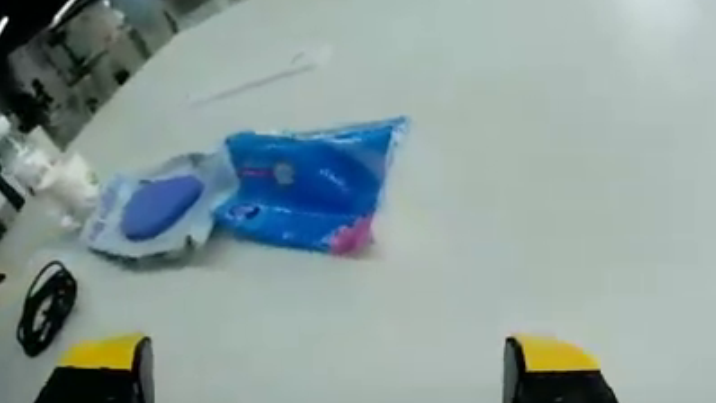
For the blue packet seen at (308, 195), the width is 3.0 in.
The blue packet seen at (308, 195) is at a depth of 9.9 in.
